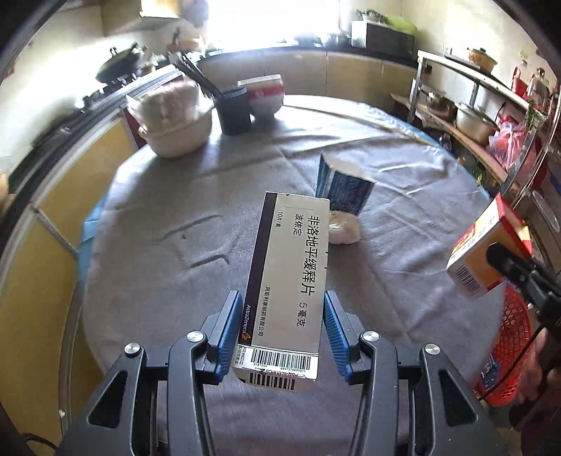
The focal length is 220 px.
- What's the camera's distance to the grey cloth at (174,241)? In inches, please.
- About 10.8 inches.
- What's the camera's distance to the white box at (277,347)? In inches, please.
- About 4.0 inches.
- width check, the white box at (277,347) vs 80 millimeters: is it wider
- No.
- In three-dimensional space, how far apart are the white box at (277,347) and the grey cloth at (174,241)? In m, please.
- About 0.233 meters.
